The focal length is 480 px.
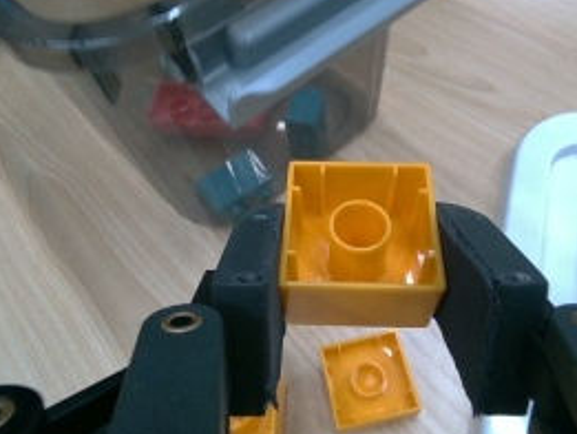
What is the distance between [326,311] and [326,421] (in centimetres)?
10.9

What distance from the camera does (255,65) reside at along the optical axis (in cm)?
15.2

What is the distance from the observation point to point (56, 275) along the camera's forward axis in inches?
9.50

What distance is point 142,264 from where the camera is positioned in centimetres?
23.7

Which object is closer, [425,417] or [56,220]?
[425,417]

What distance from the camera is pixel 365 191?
119 millimetres

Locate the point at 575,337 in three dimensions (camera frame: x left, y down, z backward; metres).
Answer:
(-0.039, 0.016, -0.063)

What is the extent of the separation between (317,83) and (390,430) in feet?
0.461

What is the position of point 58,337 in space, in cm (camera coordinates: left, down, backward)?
(10.3, 5.4, -22.3)

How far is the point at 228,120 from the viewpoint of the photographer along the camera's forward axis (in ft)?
0.467

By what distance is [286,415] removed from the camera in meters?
0.190

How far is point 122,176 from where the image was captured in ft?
0.885

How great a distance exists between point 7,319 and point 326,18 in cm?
19.7

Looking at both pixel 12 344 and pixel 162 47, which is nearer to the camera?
pixel 162 47

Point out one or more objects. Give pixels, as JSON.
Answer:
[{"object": "orange block", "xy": [361, 242]}]

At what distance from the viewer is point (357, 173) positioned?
11.6cm

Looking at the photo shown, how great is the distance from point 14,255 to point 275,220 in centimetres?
20.6

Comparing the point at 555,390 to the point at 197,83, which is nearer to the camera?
the point at 555,390
